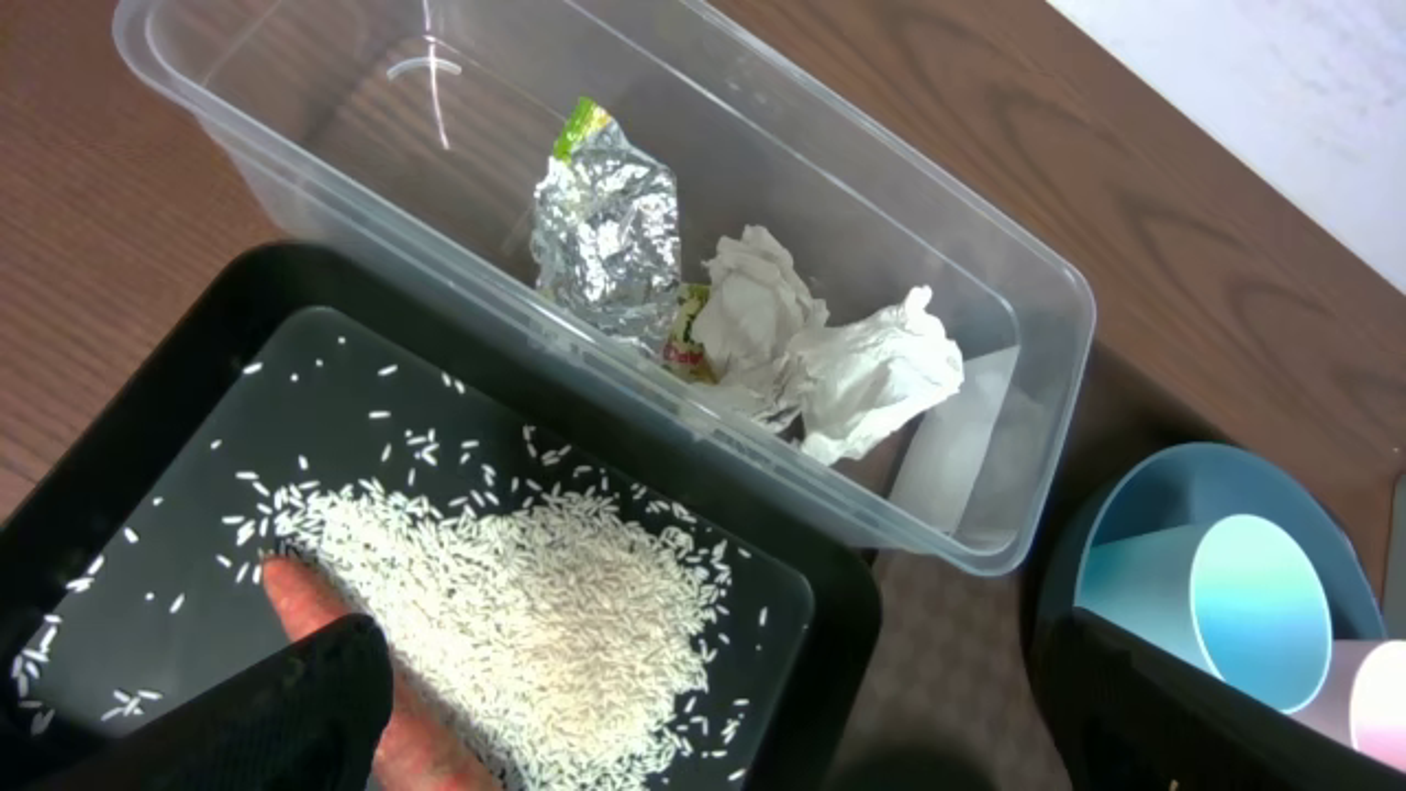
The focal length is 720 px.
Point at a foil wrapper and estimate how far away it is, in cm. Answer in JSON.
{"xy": [607, 190], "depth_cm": 28.5}
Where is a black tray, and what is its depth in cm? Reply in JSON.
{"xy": [295, 308], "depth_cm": 26.9}
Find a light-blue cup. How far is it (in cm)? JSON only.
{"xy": [1262, 605], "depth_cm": 30.6}
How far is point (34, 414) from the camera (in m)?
0.242
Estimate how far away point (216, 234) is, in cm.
27.3
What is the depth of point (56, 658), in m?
0.227
